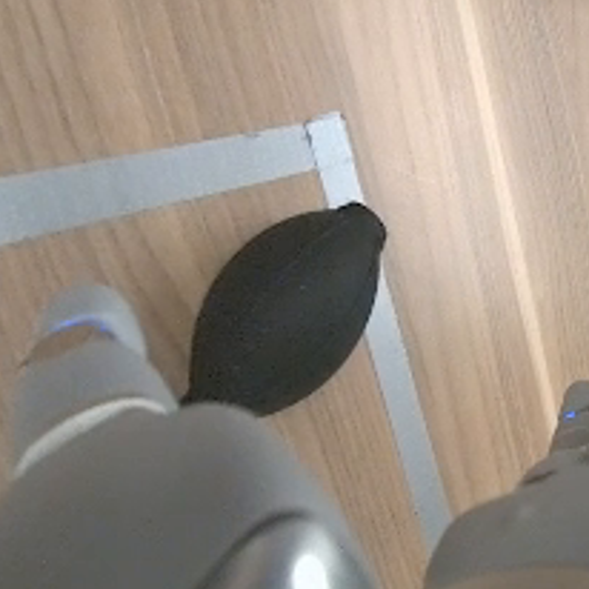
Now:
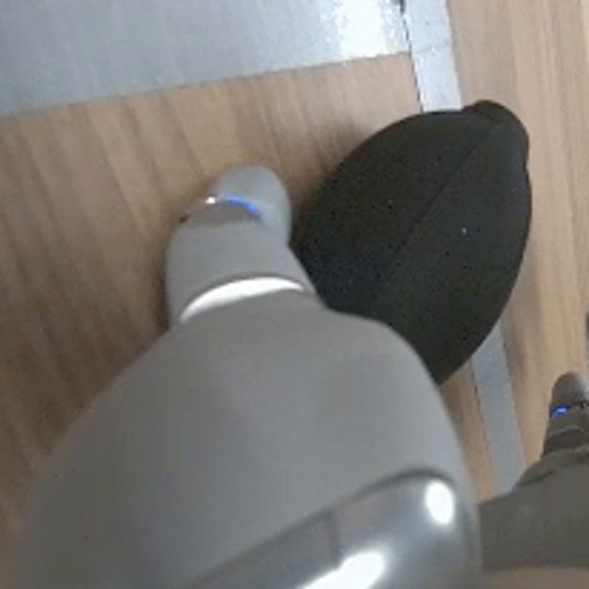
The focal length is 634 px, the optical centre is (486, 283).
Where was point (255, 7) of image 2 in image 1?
[193, 156]
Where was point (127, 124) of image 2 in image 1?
[108, 235]
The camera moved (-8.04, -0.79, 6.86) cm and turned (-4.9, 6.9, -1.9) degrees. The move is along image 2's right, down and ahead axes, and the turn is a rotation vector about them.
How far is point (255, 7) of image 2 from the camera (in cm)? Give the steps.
Match in image 1: (193, 156)
Lens distortion: small, but non-square pixels can throw off triangulation
Estimated depth ~ 14.9 cm
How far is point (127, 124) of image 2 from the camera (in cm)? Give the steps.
Match in image 1: (108, 235)
Lens distortion: small, but non-square pixels can throw off triangulation
Estimated depth ~ 12.9 cm
